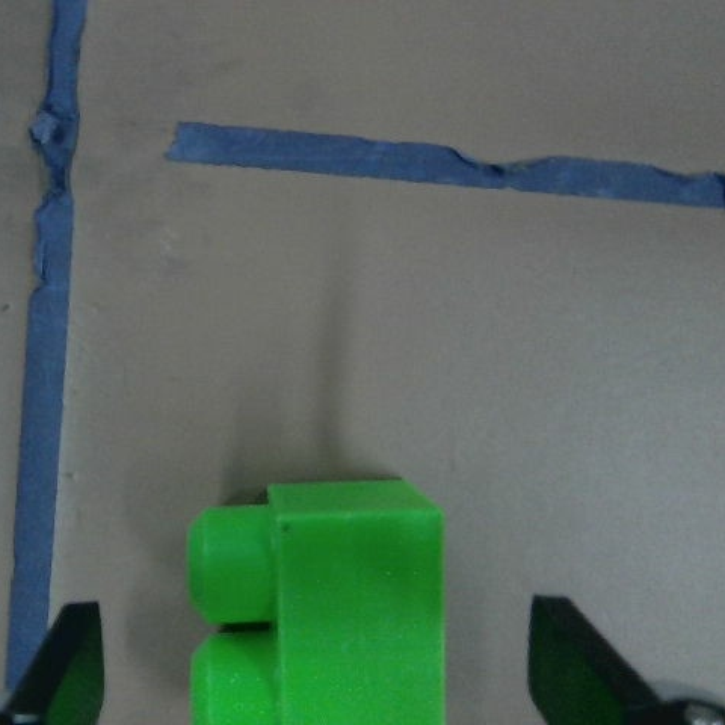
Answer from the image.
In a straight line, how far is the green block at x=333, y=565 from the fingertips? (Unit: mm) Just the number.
15
